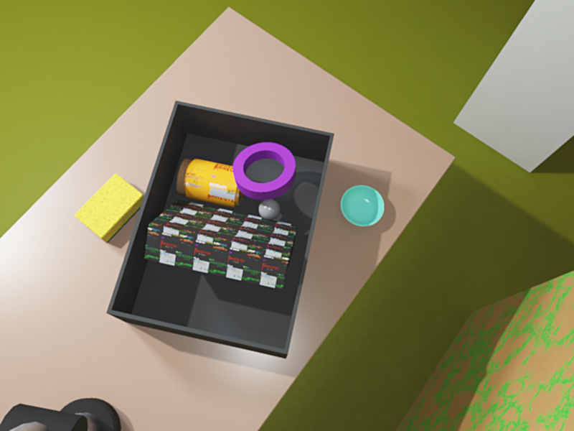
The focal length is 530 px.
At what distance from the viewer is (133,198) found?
1.005 meters

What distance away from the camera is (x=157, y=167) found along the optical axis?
938 mm

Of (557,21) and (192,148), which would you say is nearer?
(192,148)

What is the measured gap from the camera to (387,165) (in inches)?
42.60

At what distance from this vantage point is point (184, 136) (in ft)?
3.507

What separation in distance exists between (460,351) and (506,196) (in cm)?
63.6

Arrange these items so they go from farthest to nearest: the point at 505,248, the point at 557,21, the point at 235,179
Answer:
the point at 505,248 > the point at 557,21 > the point at 235,179

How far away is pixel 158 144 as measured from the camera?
1084 millimetres

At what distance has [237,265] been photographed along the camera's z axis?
860 millimetres

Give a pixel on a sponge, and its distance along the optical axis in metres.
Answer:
(110, 207), 0.998 metres

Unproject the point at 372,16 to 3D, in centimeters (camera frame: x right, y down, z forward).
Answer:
(34.3, -79.4, 212.3)

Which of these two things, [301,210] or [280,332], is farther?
[301,210]

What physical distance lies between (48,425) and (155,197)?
41.4 centimetres

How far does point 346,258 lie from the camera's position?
1.018m

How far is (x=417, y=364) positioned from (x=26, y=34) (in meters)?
1.885

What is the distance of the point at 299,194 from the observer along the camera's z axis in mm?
1054

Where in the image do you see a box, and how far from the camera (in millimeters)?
(222, 243), 852 millimeters

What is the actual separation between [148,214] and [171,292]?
0.504 feet

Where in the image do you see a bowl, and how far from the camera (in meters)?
(362, 205), 1.049 meters

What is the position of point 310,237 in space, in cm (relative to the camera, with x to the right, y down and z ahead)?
(4.0, 3.7, 90.4)
